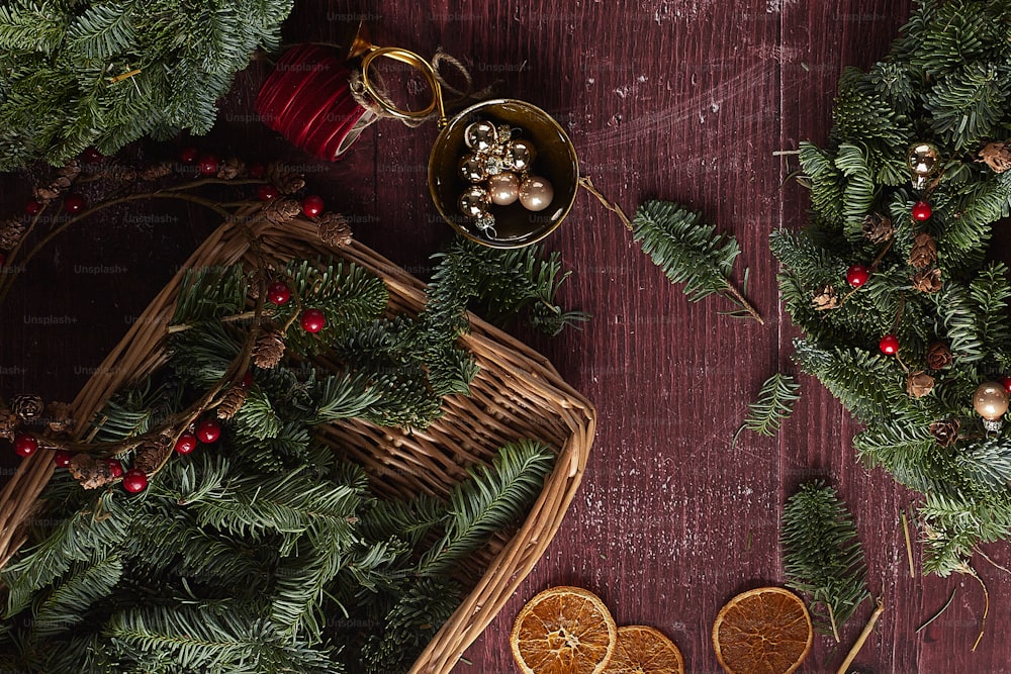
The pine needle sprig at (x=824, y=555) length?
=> Approximately 10.8 cm.
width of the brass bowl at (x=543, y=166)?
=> Approximately 9.6 cm.
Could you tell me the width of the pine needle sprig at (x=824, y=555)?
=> Approximately 5.2 cm.
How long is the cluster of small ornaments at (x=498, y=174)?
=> Approximately 7.2 cm.
